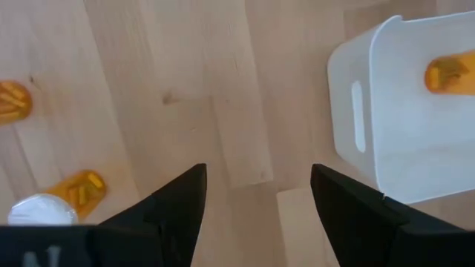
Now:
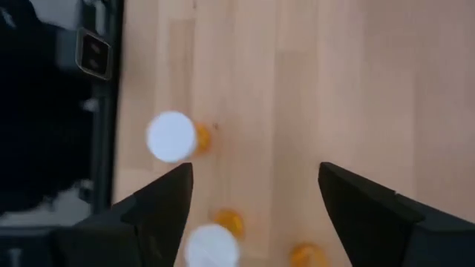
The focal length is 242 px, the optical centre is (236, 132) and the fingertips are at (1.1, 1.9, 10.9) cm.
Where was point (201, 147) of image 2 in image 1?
[18, 109]
